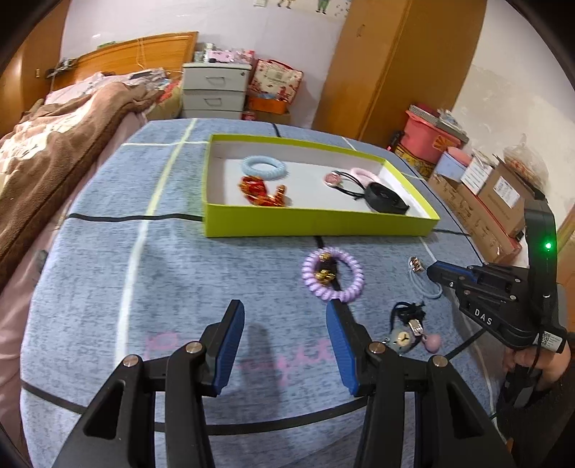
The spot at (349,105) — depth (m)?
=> 1.070 metres.
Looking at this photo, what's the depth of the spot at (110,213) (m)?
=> 0.159 metres.
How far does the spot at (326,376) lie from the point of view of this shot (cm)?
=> 11.9 centimetres.
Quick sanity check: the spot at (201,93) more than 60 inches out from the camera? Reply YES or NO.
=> NO.
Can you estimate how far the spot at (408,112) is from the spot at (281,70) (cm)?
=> 92.2 centimetres.
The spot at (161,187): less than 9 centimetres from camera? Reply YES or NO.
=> NO.
